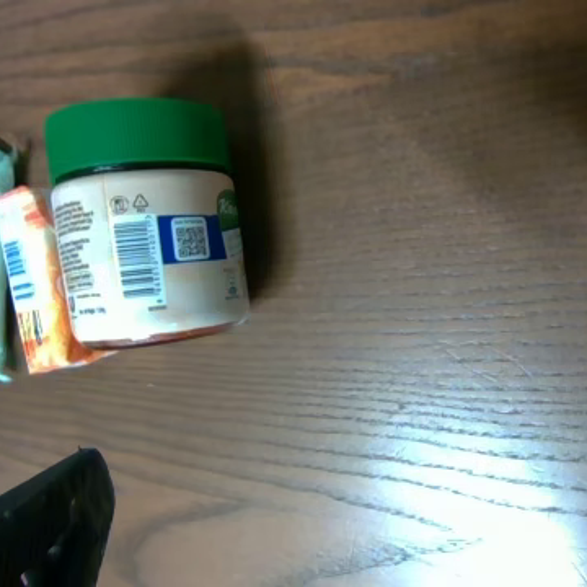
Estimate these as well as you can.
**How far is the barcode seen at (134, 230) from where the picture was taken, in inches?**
7.0in

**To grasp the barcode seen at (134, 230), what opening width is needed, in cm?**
1.3cm

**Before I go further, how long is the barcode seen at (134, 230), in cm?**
2.7cm

